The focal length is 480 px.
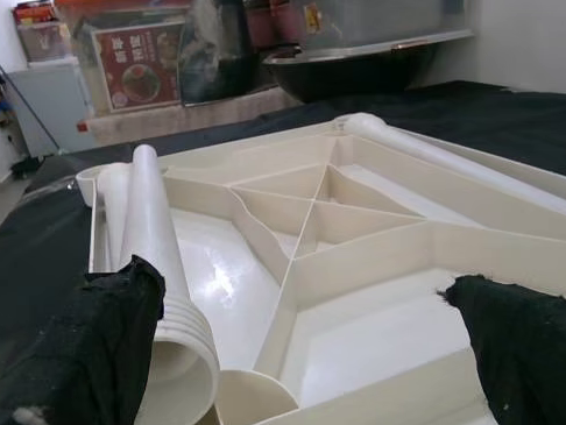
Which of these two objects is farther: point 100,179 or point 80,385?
point 100,179

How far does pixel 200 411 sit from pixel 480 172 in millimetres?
303

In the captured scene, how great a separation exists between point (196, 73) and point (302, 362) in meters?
1.047

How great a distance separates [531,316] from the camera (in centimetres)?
7.7

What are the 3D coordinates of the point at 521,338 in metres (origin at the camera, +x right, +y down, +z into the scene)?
(0.041, 0.022, 0.080)

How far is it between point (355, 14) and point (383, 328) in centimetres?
73.9

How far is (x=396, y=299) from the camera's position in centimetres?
30.0

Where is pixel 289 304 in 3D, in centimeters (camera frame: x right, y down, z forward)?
(0.4, 5.6, 28.6)

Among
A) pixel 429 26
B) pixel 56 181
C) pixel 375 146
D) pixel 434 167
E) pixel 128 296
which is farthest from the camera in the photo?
pixel 429 26

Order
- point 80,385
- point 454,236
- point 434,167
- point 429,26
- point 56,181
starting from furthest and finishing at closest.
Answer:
point 429,26 > point 56,181 > point 434,167 > point 454,236 > point 80,385

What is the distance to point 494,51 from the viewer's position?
2.956 ft

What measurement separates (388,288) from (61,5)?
1119 millimetres

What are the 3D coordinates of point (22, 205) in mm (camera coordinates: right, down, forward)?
(-330, -8, 597)

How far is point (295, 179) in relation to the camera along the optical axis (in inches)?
18.18

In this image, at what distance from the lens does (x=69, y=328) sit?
0.071m

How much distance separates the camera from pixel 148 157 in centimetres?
50.7

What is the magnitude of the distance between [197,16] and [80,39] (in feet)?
0.925

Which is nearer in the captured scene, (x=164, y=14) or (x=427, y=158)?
(x=427, y=158)

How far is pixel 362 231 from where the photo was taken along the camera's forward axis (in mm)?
356

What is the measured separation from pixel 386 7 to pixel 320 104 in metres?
0.208

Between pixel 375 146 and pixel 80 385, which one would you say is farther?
pixel 375 146

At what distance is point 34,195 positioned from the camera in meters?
0.626

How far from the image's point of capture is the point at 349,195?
16.95 inches
